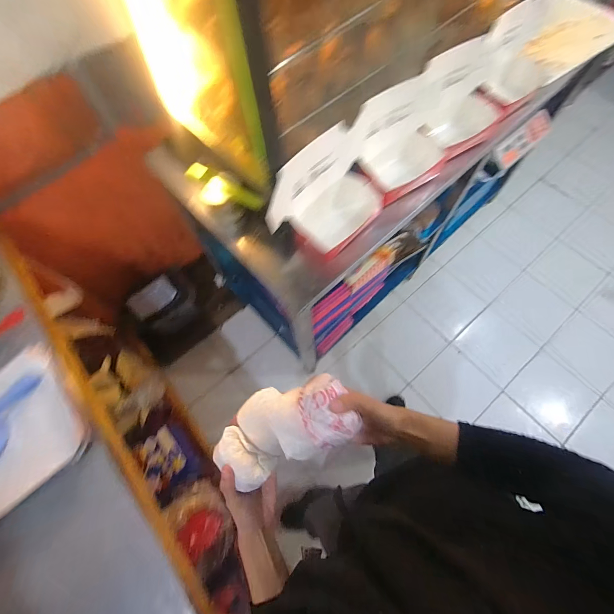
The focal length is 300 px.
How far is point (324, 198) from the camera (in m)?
0.567
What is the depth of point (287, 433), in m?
0.340
